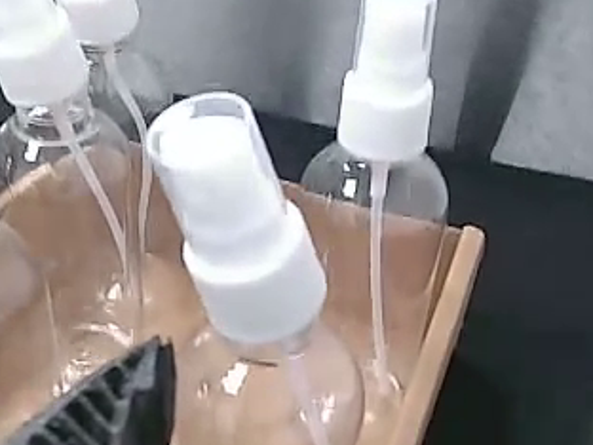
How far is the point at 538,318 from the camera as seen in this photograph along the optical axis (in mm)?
312

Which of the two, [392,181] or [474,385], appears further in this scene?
[474,385]

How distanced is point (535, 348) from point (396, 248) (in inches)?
3.84

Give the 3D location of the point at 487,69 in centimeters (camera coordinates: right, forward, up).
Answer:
(10.0, 45.5, 8.0)

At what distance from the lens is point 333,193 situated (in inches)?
8.80

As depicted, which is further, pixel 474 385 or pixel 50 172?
pixel 474 385

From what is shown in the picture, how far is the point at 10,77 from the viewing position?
0.210 metres

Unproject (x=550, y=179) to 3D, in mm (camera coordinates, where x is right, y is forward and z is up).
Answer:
(111, 381, 19)

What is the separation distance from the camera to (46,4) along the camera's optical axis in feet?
0.667

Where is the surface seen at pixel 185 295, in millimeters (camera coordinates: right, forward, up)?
(-40, 309, -26)

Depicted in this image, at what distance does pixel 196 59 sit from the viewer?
18.88 inches

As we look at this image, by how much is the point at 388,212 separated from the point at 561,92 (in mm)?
236

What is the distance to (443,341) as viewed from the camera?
9.23 inches

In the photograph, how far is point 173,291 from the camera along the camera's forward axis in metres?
0.310

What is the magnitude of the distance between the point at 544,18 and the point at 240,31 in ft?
0.514

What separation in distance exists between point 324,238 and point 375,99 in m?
0.045

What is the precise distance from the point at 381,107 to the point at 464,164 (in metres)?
0.189

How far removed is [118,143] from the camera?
0.806 feet

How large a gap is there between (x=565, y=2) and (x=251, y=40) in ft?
0.530

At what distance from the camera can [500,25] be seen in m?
0.441
